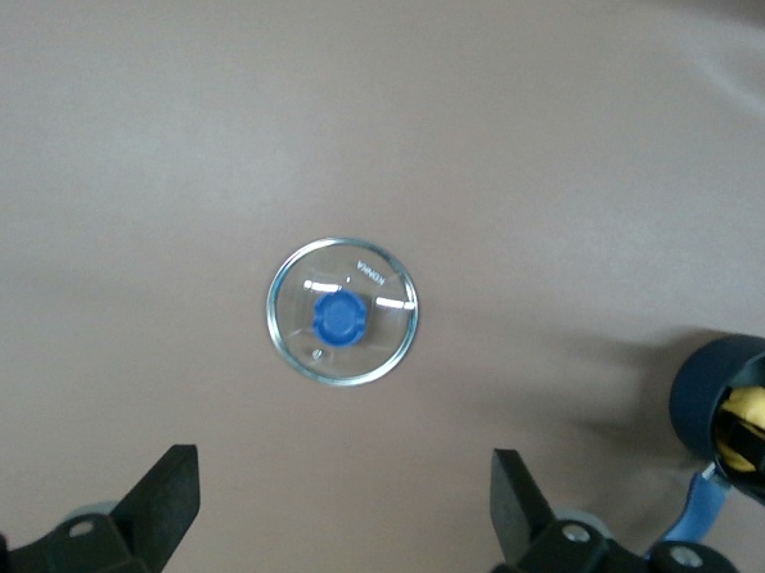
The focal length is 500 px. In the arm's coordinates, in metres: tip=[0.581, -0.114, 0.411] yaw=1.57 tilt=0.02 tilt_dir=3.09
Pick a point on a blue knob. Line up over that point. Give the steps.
Blue knob: pixel (340, 321)
Where the gripper would land: (368, 318)
Gap right in the picture ≈ -0.029 m
Gap up in the picture ≈ 0.003 m
Picture right, in the arm's axes = (cos(yaw), sin(yaw)) = (cos(1.57), sin(1.57)) = (0.001, 1.000)
Picture up, in the arm's axes = (-sin(yaw), cos(yaw)) = (-1.000, 0.001)
Move = gap right × picture right + gap up × picture up = -0.029 × (0.001, 1.000) + 0.003 × (-1.000, 0.001) = (-0.003, -0.029) m
Target = tip + move = (0.581, -0.114) + (-0.003, -0.029) = (0.578, -0.143) m
Distance to move = √((-0.003)² + (-0.029)²) = 0.029 m
Lined up already (within 0.02 m)? 0.029 ≥ 0.02, so no
